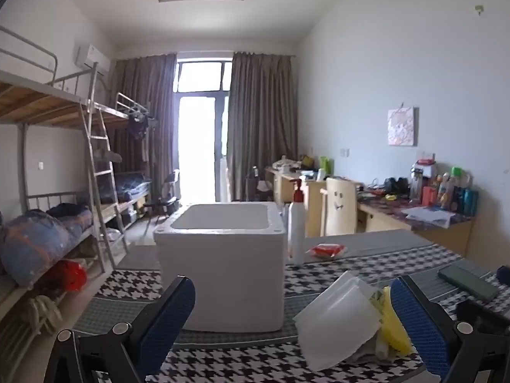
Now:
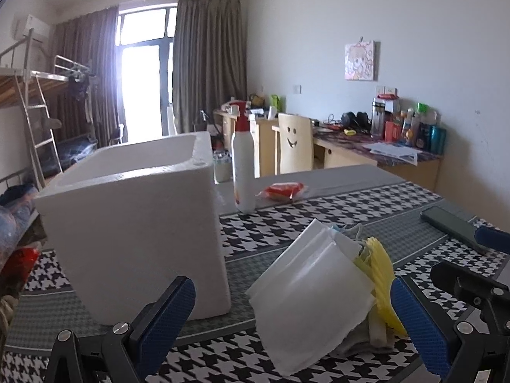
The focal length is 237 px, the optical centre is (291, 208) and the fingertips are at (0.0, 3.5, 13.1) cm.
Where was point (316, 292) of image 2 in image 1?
[340, 319]
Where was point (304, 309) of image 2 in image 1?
[332, 328]
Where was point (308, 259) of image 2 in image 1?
[338, 297]
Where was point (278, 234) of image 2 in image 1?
[321, 283]
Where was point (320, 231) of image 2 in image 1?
[348, 279]
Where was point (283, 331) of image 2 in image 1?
[316, 342]
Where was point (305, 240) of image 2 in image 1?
[338, 285]
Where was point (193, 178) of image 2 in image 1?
[271, 240]
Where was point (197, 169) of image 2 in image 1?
[275, 234]
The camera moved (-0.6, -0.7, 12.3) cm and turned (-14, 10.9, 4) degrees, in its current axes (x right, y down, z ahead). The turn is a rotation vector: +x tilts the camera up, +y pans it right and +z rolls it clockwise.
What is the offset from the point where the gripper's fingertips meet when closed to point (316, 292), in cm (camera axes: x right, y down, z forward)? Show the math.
In image 1: (340, 319)
Lens distortion: too large to triangulate
Estimated depth ≈ 20.6 cm
Right of the camera ≈ 2.3 cm
Down from the camera ≈ 7.7 cm
Offset = (right, down, depth) − fingertips = (2.3, 7.7, 20.6) − (0.0, 3.5, 13.1) = (2.3, 4.2, 7.5) cm
Between the fingers? no
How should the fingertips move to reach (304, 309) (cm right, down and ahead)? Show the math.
In image 1: (332, 328)
Lens distortion: too large to triangulate
Estimated depth ≈ 20.4 cm
Right of the camera ≈ 1.1 cm
Down from the camera ≈ 9.3 cm
Offset = (right, down, depth) − fingertips = (1.1, 9.3, 20.4) − (0.0, 3.5, 13.1) = (1.1, 5.8, 7.3) cm
Between the fingers? no
